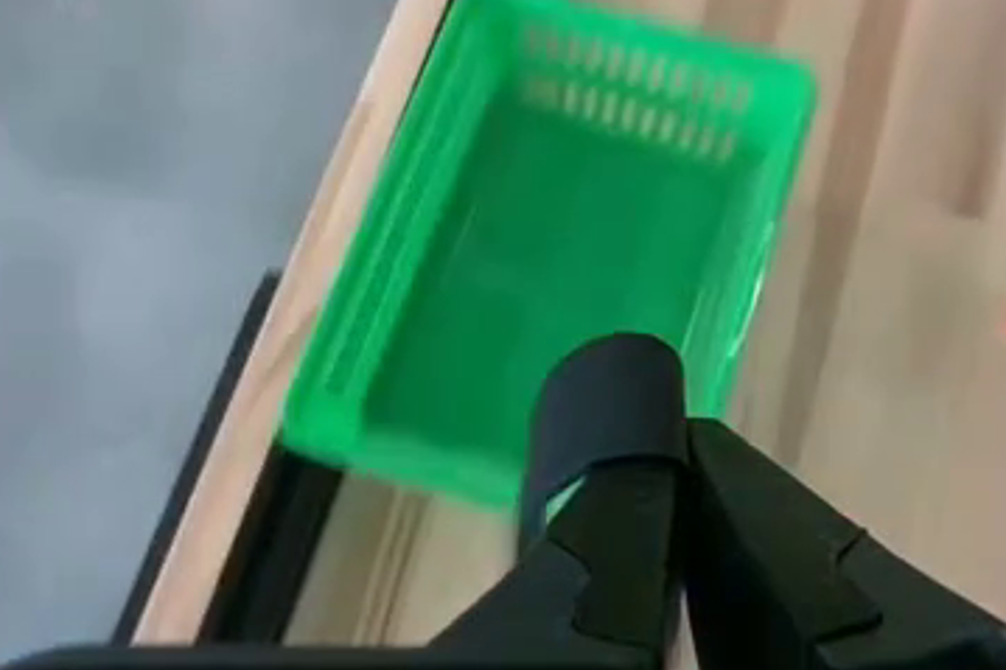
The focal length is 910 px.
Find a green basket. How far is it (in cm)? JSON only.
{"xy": [575, 206], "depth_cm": 31.0}
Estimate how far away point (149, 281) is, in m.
1.17
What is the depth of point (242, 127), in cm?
122.3
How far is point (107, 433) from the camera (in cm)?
111.5
